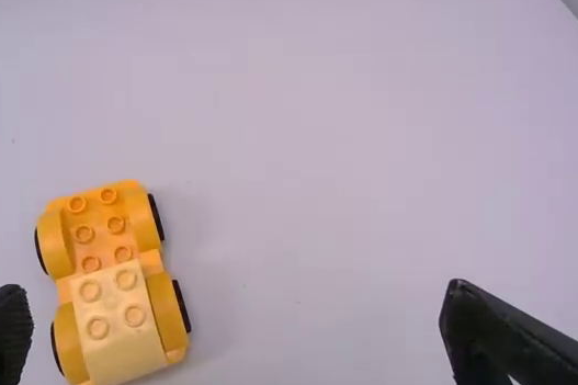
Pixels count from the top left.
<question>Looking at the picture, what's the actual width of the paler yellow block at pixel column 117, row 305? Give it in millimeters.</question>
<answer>50</answer>
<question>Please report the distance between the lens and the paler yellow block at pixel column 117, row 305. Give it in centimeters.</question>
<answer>18.5</answer>
